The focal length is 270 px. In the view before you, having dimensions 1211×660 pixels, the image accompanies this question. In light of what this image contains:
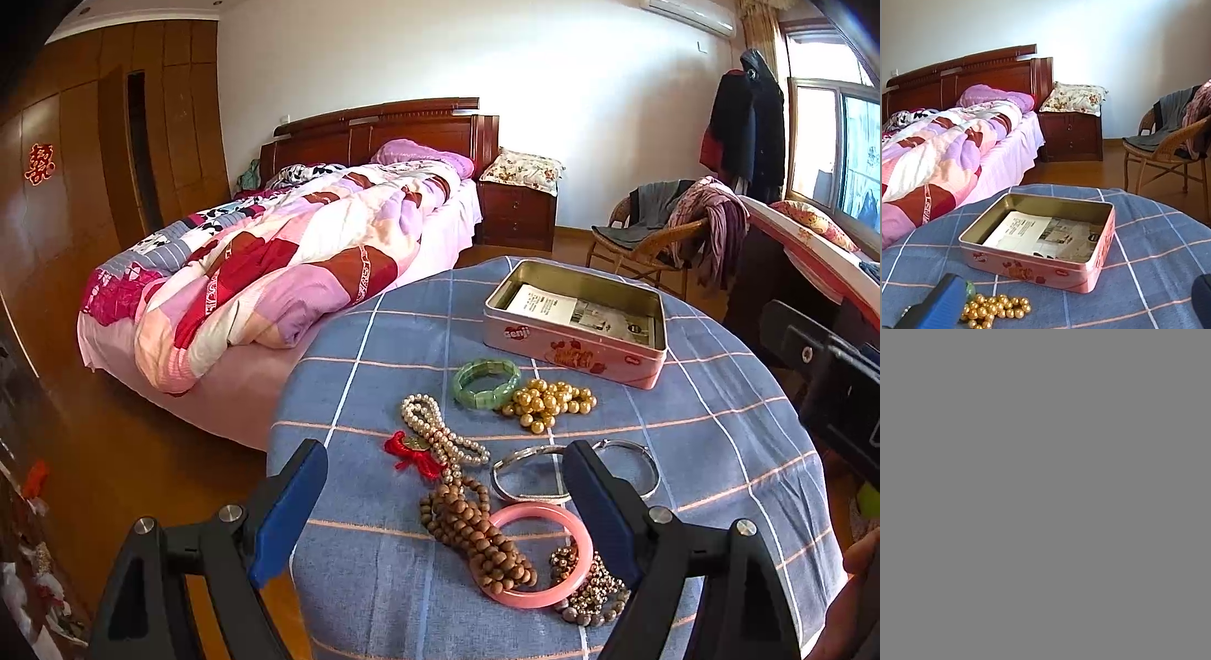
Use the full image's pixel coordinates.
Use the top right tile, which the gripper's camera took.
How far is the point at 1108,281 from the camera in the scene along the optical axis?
1.027ft

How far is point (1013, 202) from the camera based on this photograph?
0.487 metres

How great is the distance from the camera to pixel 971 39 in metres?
2.508

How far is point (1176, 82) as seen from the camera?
2330 millimetres

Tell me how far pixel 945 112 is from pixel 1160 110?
5.076 ft

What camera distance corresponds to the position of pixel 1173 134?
1086 millimetres

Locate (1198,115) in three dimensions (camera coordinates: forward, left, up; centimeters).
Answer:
(106.5, -67.1, 24.3)

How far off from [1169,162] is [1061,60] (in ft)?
5.439

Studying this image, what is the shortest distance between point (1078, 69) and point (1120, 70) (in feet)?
1.305

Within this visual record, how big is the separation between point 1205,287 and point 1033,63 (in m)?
2.466

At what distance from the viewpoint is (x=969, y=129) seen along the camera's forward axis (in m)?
1.298

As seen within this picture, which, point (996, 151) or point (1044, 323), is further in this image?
point (996, 151)

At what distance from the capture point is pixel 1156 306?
0.258 metres

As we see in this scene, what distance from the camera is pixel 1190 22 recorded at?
2102 mm

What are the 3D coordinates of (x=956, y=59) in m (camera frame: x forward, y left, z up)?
(2.518, 0.924, 1.080)

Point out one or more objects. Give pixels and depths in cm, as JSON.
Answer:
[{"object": "pink tin box", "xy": [1039, 247], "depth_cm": 39.9}, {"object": "wicker chair", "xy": [1168, 154], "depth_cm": 118.3}]

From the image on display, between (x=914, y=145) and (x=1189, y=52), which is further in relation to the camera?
(x=1189, y=52)

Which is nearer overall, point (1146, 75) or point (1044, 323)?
point (1044, 323)
